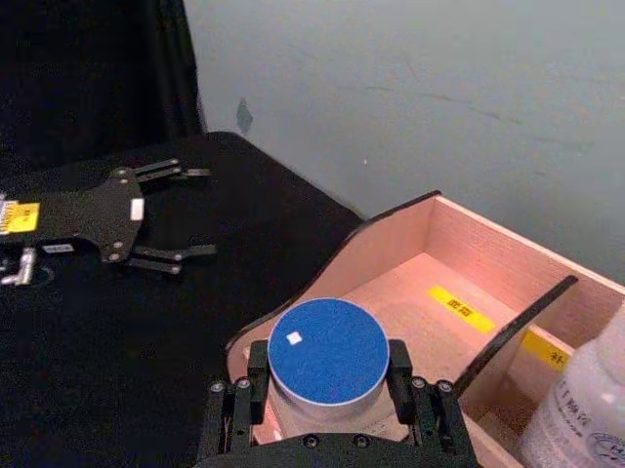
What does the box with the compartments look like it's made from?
Probably wood.

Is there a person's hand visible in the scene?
No, there is no hand in view.

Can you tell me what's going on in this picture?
A black gripper holds a white container with a blue top over a compartmented box, with another robotic gripper or arm on a black surface nearby.

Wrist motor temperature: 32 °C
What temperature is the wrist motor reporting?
The wrist motor is reporting 32 °C.

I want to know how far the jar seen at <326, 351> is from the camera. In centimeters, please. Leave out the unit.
15

